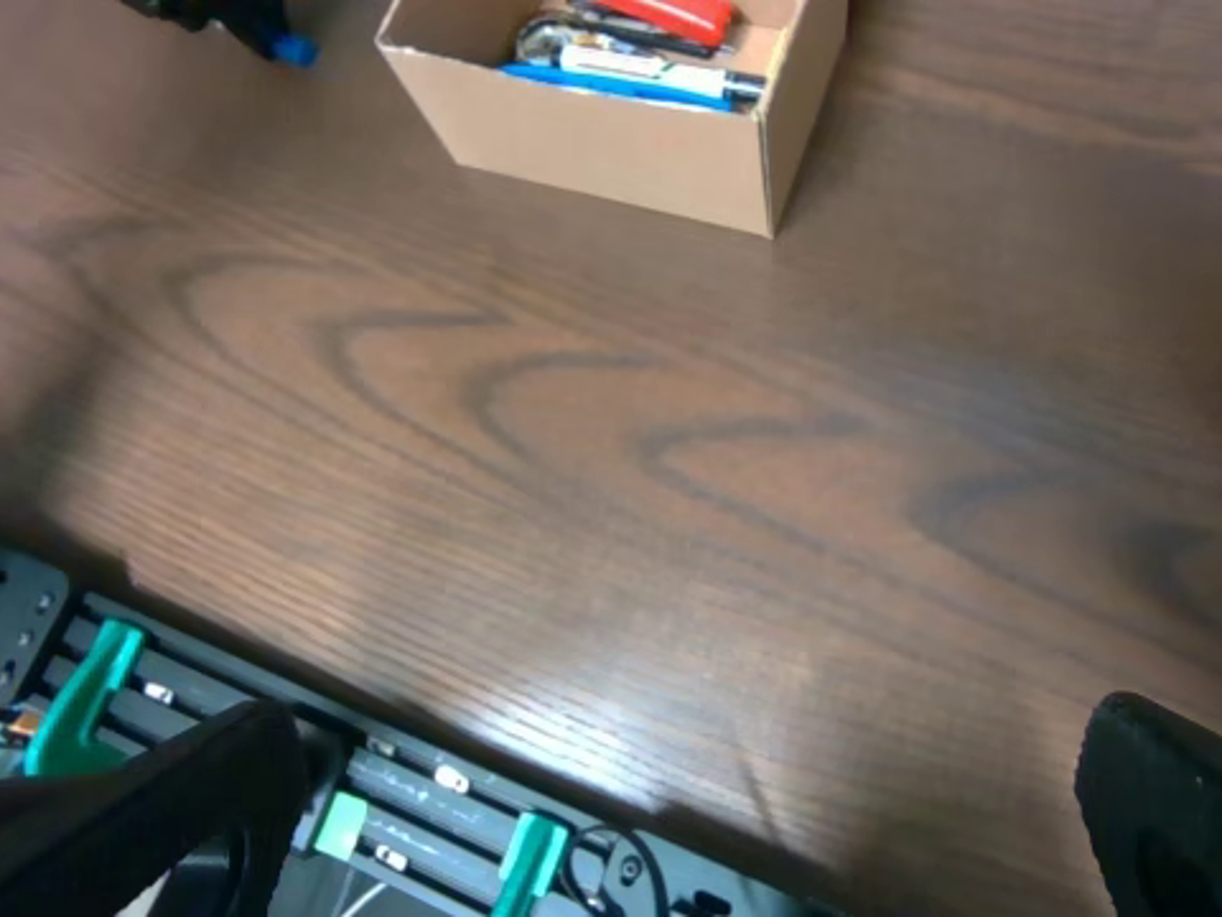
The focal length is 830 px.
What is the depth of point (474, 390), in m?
0.434
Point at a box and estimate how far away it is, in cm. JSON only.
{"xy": [693, 164], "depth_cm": 38.9}
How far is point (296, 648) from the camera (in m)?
0.410
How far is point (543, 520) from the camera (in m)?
0.409
